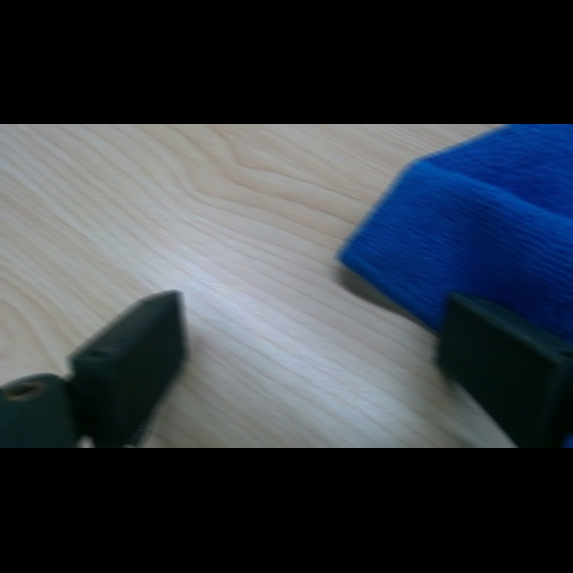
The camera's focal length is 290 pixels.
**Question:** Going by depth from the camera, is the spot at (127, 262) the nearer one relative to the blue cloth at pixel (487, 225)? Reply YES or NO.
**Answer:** NO.

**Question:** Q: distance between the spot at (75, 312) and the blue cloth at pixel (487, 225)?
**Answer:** Straight line: 14.1 cm.

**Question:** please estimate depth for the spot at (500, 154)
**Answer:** 9.0 cm from the camera.

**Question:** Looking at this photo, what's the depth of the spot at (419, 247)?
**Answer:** 9.8 cm or so.

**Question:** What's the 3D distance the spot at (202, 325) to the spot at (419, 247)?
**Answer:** Around 7.9 cm, point to point.

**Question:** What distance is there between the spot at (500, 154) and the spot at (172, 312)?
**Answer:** The distance is about 10.9 cm.

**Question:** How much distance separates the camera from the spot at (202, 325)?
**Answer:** The spot at (202, 325) sits about 10.4 cm away.

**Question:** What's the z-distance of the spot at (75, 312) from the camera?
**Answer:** 10.7 cm or so.

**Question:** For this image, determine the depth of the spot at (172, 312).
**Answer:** About 8.0 cm.

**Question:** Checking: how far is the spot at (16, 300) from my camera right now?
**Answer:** 10.9 cm or so.

